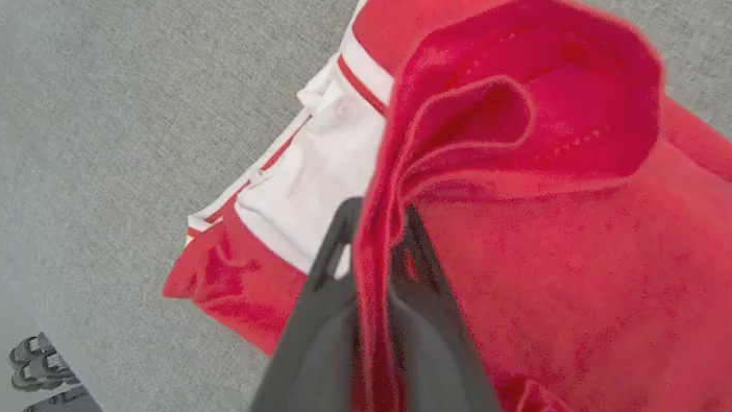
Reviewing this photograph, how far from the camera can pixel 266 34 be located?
215mm

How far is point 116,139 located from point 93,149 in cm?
1.6

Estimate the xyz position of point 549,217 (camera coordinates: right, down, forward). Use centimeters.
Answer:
(4.8, 0.3, 13.7)

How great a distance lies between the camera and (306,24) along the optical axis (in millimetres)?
208

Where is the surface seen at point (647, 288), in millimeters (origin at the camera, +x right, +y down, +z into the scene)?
(72, 21, 134)

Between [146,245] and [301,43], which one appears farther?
[146,245]

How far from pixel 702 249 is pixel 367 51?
0.112 metres

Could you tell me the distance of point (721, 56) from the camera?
15.8 centimetres

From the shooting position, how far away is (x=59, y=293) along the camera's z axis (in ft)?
0.828

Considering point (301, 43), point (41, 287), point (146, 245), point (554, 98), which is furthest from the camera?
point (41, 287)

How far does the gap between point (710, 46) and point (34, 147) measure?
11.99 inches

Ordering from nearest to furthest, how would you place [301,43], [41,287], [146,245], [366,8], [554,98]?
[554,98], [366,8], [301,43], [146,245], [41,287]

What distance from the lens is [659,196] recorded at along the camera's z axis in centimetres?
13.4

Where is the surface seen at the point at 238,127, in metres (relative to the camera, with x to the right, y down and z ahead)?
(-0.054, -0.033, 0.215)

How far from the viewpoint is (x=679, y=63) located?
0.529ft

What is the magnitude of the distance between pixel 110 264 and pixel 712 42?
25.5 cm

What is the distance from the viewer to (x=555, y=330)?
138 millimetres

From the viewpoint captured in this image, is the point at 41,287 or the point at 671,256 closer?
the point at 671,256

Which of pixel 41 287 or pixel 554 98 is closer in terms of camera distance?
pixel 554 98

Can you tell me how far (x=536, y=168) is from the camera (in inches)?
4.75

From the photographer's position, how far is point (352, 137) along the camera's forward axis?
168mm

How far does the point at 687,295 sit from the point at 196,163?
184 mm
